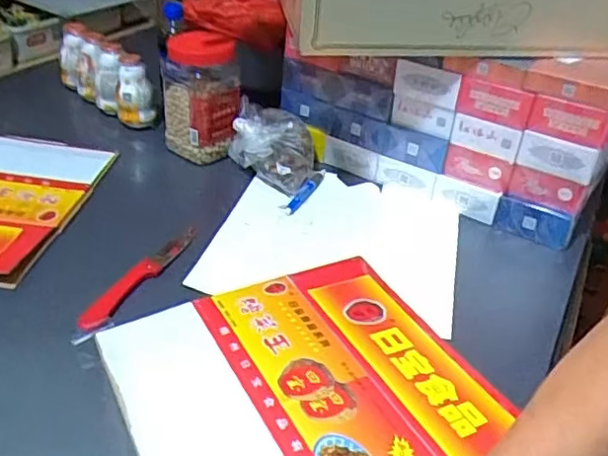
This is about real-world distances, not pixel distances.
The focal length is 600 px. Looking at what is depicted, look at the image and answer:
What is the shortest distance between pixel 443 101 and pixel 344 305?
31.4 cm

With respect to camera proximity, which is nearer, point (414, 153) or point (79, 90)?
point (414, 153)

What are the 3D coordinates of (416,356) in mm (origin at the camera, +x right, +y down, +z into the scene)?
(110, 127, 589)

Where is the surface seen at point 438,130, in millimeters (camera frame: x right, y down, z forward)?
(181, -131, 805)

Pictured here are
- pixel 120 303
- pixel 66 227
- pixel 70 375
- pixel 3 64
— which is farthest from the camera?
pixel 3 64

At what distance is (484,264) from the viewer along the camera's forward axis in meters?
0.761

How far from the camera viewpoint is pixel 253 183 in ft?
2.884

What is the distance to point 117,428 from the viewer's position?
497mm

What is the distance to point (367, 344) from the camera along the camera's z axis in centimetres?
60.1

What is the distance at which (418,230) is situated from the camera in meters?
0.881

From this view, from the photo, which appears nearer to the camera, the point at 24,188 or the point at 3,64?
the point at 24,188

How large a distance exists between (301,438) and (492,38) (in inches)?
20.22

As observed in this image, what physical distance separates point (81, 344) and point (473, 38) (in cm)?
55.6

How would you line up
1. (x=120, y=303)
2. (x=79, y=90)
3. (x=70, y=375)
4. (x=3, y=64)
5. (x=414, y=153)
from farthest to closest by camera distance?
(x=3, y=64), (x=79, y=90), (x=414, y=153), (x=120, y=303), (x=70, y=375)

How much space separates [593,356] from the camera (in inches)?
13.37

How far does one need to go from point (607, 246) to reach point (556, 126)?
38.53 inches

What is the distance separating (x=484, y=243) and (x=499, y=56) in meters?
0.240

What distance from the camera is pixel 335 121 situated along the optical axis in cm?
89.8

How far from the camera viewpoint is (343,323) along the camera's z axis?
0.624m

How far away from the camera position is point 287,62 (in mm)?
904

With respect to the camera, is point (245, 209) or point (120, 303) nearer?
point (120, 303)

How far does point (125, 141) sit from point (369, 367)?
2.068 ft

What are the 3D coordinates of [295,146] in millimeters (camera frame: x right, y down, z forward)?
(-12, -116, 853)
